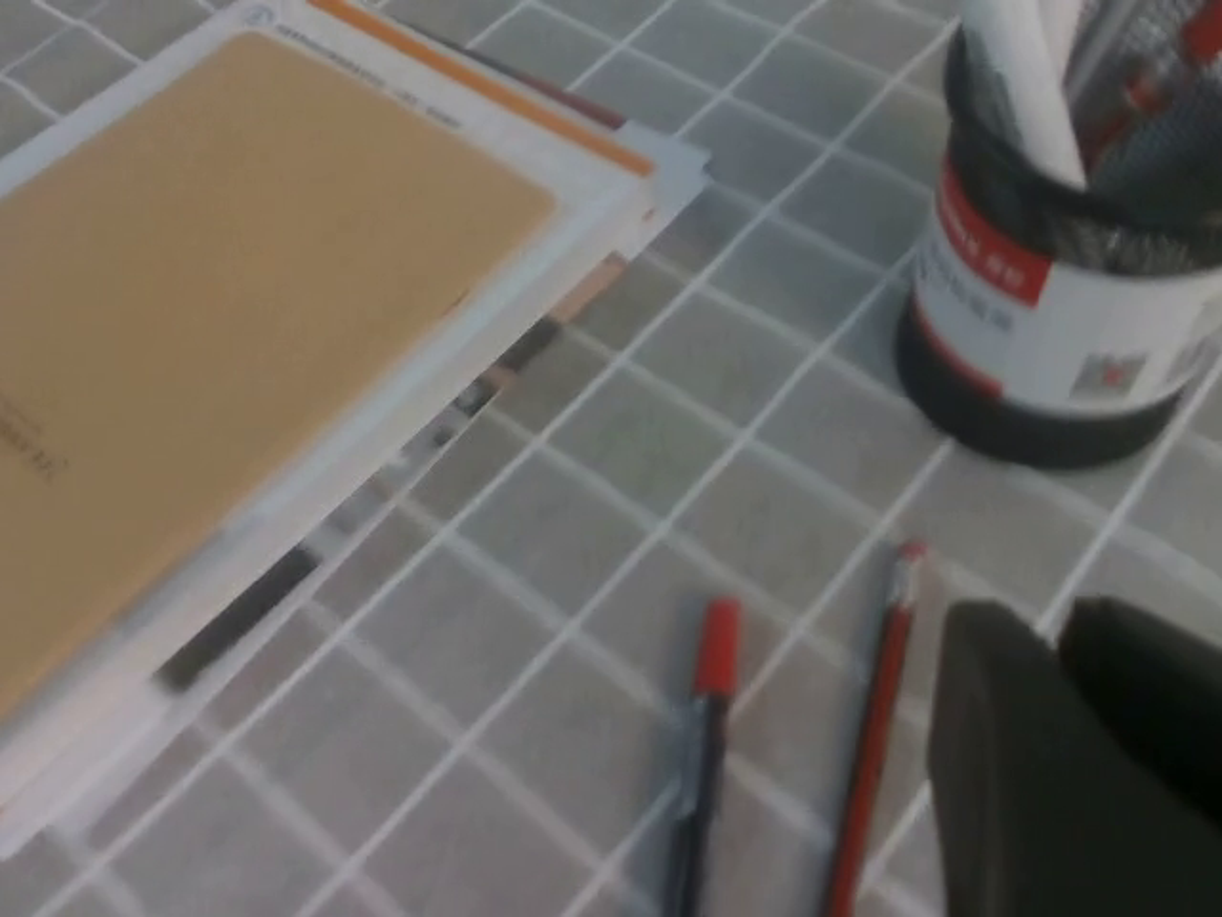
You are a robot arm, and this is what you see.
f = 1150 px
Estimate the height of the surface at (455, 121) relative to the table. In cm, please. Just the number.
2.1
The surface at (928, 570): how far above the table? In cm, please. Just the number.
0.0
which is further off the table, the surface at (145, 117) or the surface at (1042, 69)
surface at (1042, 69)
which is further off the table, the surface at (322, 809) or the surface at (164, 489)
surface at (164, 489)
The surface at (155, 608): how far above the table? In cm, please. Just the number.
1.5
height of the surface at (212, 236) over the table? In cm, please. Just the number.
2.1
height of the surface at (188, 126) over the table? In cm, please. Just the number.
2.0
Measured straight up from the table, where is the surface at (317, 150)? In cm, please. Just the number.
2.2
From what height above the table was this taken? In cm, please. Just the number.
28.4
